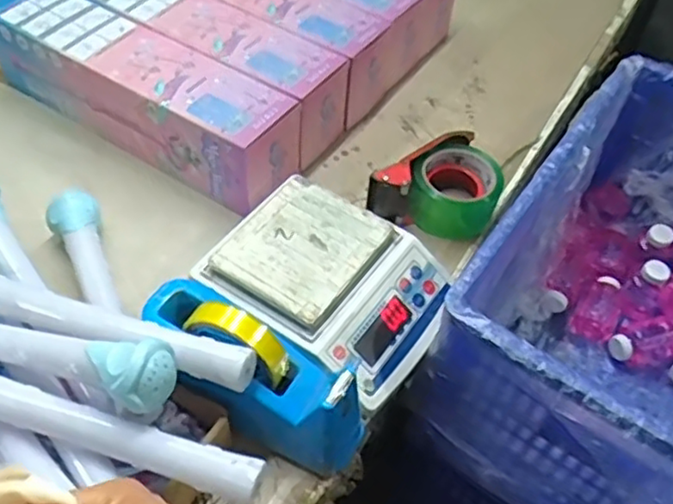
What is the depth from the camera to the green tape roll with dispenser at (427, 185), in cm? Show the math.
Edges: (368, 185), (504, 185)
Actual size across the view ≈ 15.6 cm
Size in pixels = 504 - 368 = 136 px
Focal length ≈ 670 px
Distance from the camera = focal length * actual size / size in pixels = 670 * 15.6 / 136 = 76.9 cm
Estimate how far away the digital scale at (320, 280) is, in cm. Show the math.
Edges: (248, 214), (426, 352)
Actual size across the view ≈ 22.2 cm
Size in pixels = sqrt((426 - 248)^2 + (352 - 214)^2) = 225 px
Distance from the camera = focal length * actual size / size in pixels = 670 * 22.2 / 225 = 66.1 cm
